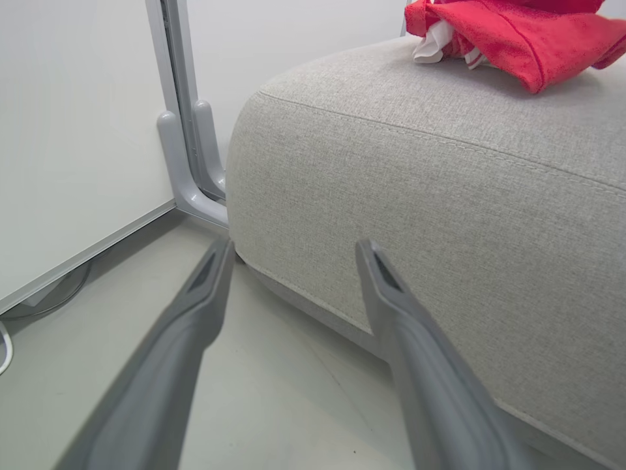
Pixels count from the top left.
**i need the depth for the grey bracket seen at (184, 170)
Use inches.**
About 23.7in.

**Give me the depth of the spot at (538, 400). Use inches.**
10.7in.

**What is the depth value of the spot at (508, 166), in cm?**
That's 22.4cm.

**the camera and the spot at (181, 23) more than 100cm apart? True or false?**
false

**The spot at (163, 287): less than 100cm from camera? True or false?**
true

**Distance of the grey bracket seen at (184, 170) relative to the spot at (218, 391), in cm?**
Just about 39.6cm.

